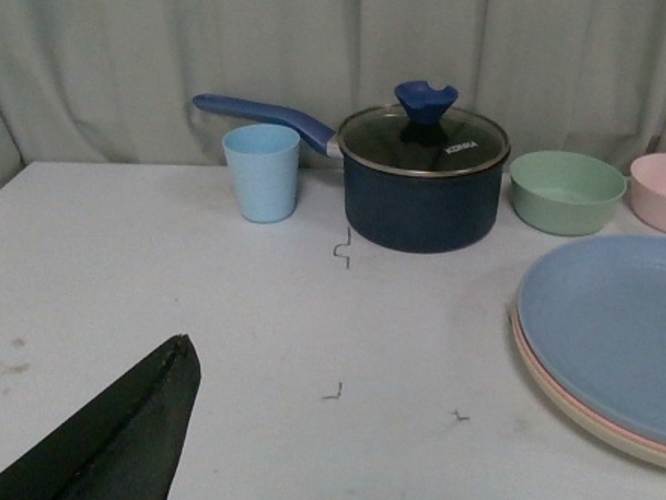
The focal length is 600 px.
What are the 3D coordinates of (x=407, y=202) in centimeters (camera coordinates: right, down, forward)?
(6.8, -4.3, 54.2)

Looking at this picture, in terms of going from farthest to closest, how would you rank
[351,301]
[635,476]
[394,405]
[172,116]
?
[172,116], [351,301], [394,405], [635,476]

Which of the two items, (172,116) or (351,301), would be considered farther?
(172,116)

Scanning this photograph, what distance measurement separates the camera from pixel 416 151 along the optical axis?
55.0 cm

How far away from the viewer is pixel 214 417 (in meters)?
0.42

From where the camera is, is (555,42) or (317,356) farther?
(555,42)

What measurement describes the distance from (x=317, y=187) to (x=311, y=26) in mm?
176

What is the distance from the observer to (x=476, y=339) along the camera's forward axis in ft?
1.55

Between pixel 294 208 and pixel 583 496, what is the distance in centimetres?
38.9

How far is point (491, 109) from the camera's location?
643 millimetres

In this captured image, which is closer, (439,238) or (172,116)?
(439,238)

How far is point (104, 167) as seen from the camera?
72.6cm

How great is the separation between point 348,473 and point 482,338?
159mm

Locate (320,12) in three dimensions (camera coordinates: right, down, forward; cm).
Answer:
(-1.3, -23.9, 59.5)

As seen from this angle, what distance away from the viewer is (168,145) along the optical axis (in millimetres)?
704

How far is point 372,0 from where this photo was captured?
575 mm

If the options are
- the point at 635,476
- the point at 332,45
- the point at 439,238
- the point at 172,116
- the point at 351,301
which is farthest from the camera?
the point at 172,116

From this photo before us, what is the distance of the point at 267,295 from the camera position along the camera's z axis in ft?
1.73

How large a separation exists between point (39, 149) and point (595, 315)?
634 millimetres

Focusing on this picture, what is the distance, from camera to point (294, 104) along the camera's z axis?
66.1 centimetres

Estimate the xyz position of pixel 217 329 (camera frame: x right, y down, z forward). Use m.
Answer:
(-0.091, 0.063, 0.492)

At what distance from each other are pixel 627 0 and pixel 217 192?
47.7 cm

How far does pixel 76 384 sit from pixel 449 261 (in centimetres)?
32.7
